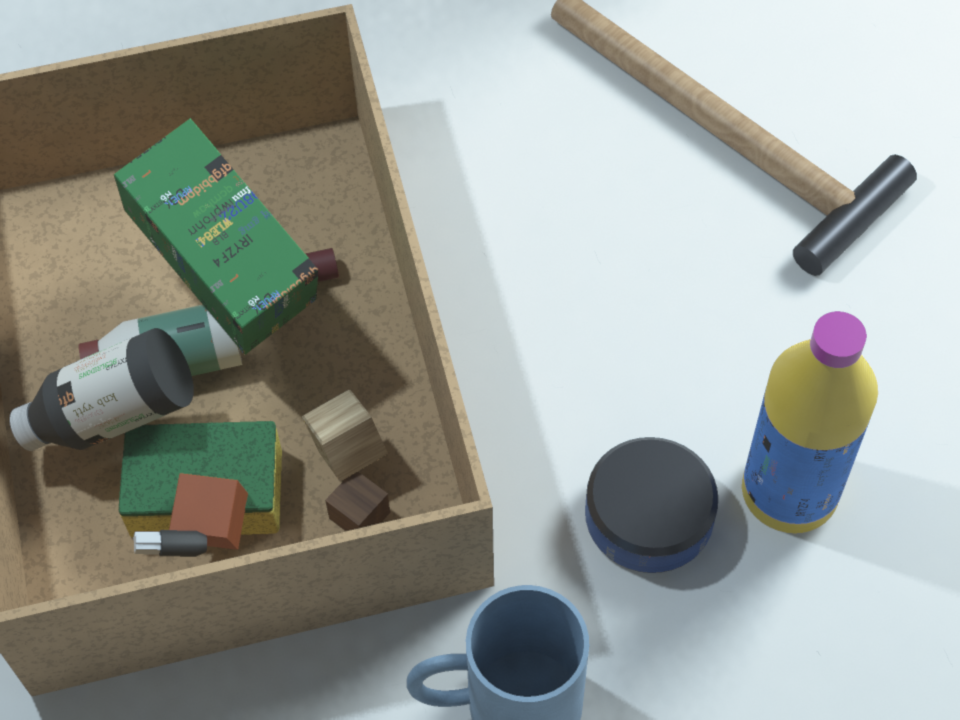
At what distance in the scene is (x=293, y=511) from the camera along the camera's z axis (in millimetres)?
1153

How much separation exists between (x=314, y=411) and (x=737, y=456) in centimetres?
28.5

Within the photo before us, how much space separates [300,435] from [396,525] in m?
0.184

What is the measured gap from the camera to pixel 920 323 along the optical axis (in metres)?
1.222

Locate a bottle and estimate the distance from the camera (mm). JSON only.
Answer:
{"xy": [106, 394], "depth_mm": 1099}

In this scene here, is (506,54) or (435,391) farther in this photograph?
(506,54)

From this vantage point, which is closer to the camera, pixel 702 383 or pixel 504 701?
pixel 504 701

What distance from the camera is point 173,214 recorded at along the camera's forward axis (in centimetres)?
111.0

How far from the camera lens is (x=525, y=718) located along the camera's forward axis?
1004 mm

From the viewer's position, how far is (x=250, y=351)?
1215mm

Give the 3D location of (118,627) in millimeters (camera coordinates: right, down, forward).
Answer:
(-215, 159, 1039)

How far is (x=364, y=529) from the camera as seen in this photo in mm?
1018

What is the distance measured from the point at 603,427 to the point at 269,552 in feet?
0.908

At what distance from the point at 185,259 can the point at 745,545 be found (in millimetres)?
406

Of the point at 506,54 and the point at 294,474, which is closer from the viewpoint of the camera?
the point at 294,474

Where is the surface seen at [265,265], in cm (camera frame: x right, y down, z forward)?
(-13.6, -6.0, 110.8)

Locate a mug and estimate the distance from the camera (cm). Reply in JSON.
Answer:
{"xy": [515, 659], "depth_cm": 109.8}

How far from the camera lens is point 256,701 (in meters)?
1.091

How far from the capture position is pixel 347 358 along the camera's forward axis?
1211 mm
